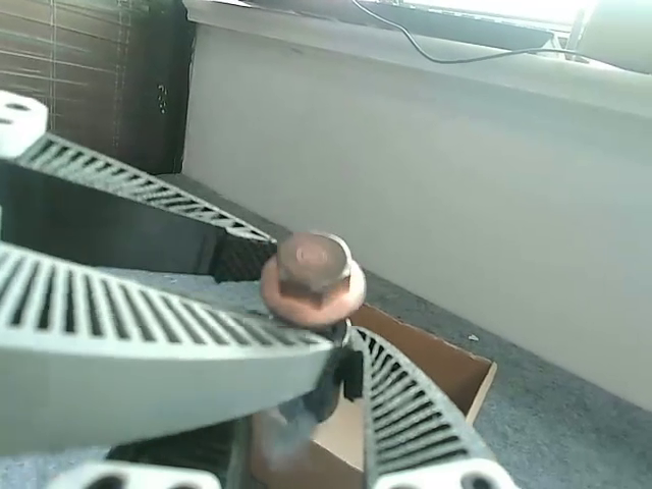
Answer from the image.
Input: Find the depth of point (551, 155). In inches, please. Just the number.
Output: 16.5
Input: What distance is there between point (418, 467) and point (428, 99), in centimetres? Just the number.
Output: 44.9
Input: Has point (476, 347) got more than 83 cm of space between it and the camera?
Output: no
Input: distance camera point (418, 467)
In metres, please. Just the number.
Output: 0.078
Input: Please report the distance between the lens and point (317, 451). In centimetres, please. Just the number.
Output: 23.5
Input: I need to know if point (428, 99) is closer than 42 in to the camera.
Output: yes
